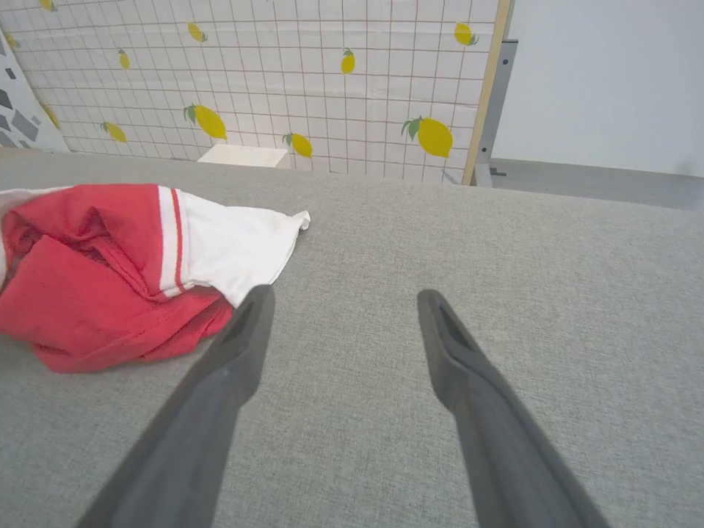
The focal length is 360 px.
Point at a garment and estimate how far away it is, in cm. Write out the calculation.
Pixel: (83, 272)
Edge pixels: (108, 184), (110, 366)
Size in the image = √((110 − 108)² + (366 − 184)²) = 182 px
True size ≈ 12.2 cm
Depth = focal length × true size ÷ size in the image = 360 × 12.2 ÷ 182 = 24.1 cm
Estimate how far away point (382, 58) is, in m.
0.763
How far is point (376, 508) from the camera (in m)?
0.176
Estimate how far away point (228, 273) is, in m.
0.260
